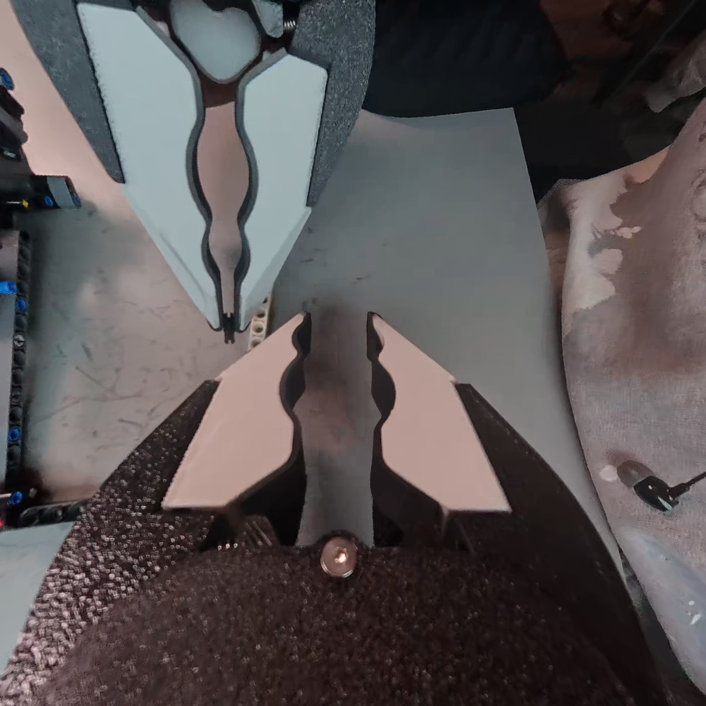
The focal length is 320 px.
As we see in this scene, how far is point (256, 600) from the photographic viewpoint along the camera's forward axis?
46mm

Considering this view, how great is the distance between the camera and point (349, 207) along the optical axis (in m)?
0.196

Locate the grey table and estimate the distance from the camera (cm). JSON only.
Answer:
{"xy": [414, 217], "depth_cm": 20.2}

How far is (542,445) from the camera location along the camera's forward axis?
0.575 feet

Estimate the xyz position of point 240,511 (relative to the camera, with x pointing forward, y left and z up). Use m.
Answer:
(0.062, 0.022, -0.031)

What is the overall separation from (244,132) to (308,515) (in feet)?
0.502

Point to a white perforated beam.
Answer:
(260,321)

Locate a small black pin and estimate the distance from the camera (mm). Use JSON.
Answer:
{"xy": [229, 333], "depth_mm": 149}

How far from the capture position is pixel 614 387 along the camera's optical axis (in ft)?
0.508

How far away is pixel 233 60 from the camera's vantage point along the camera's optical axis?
0.359 ft

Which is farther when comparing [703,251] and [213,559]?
[703,251]

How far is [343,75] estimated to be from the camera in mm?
100

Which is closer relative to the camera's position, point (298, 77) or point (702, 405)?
point (298, 77)

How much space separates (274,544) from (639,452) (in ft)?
0.563

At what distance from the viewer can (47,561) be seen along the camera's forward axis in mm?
125

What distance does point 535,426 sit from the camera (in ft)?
0.583

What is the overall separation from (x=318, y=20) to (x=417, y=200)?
12.5cm

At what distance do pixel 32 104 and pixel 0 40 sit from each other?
54mm

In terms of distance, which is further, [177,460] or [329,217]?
[329,217]

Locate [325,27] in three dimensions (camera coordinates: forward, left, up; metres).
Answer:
(0.093, 0.008, 0.095)
